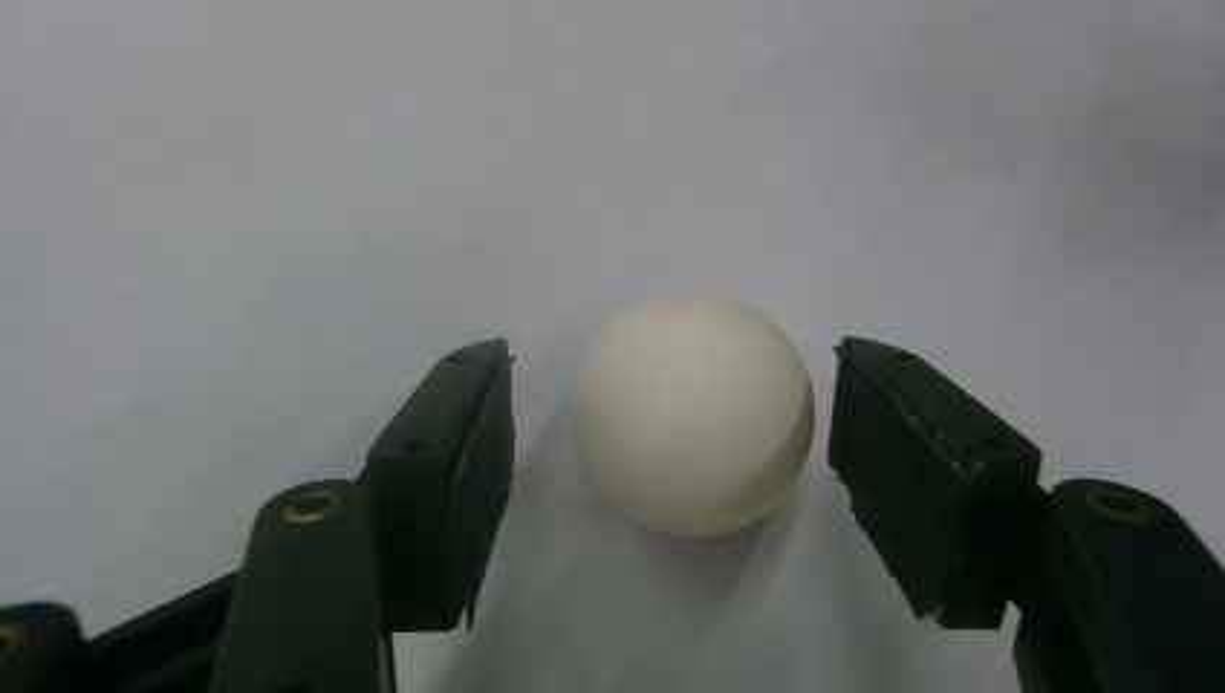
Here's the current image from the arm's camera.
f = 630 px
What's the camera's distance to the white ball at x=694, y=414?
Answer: It's 9.1 centimetres away.
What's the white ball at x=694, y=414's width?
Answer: I'd put it at 3.2 centimetres.
